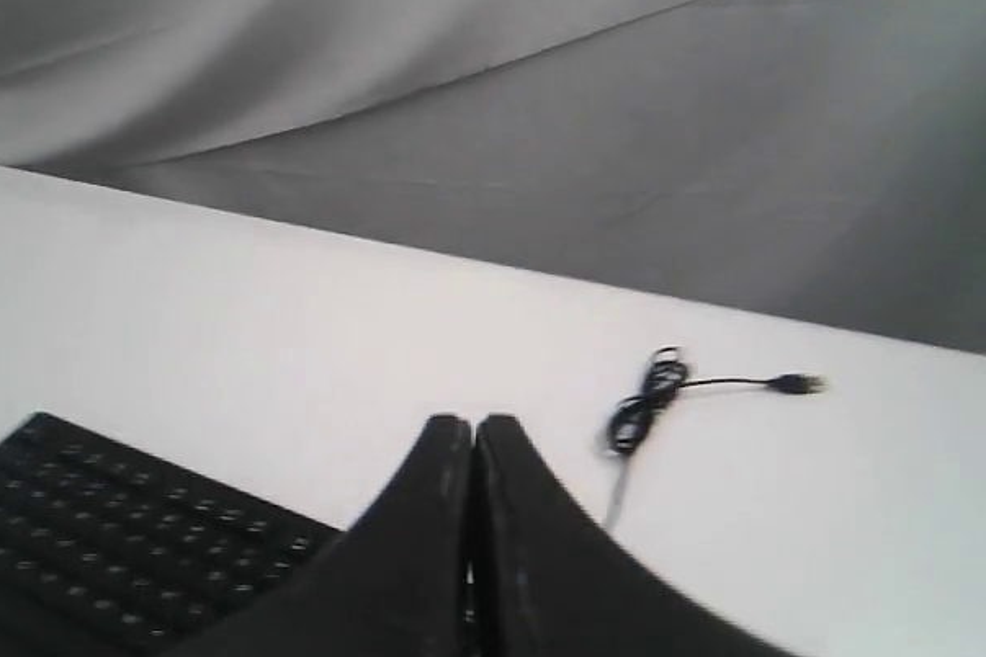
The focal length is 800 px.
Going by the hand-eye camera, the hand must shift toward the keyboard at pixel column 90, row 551 down.
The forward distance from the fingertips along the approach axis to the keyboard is 266 millimetres.
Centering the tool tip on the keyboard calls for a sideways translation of 200 millimetres to the left.
